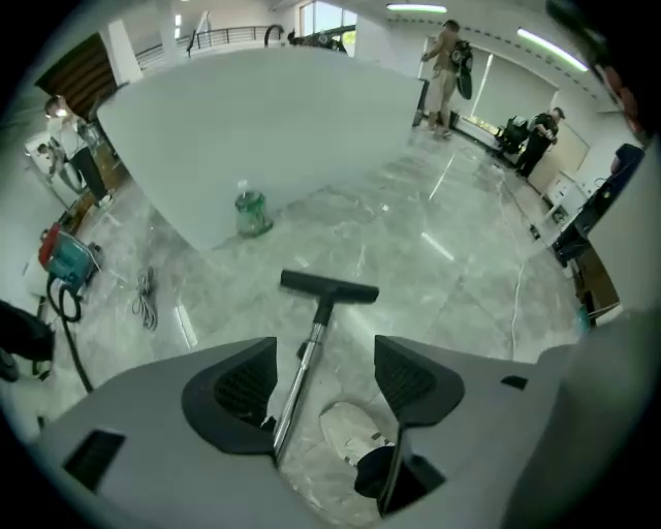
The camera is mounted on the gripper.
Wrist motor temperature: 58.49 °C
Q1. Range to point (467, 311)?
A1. Point (467, 311) sits 42.6 cm from the camera.

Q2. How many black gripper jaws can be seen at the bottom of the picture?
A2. Two jaws

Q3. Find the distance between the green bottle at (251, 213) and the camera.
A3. Seen from the camera, the green bottle at (251, 213) lies at a depth of 46.1 cm.

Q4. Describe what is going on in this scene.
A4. A gripper's view shows a vacuum cleaner wand with a black floor head resting on a shiny, marble-like floor. A green bottle stands by a large white panel, and a coiled cable lies on the floor to the left. People are standing around the edges of the bright indoor room.

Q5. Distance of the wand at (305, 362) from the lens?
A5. The z-distance from the camera to the wand at (305, 362) is 32.1 cm.

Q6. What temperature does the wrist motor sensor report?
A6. The wrist motor sensor reports 58.49 °C.

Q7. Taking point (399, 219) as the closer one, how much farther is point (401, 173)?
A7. The additional distance from the camera to point (401, 173), beyond point (399, 219), is 23.3 cm.

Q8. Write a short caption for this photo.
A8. A vacuum wand lies on a glossy floor in a bright room with people in the background.

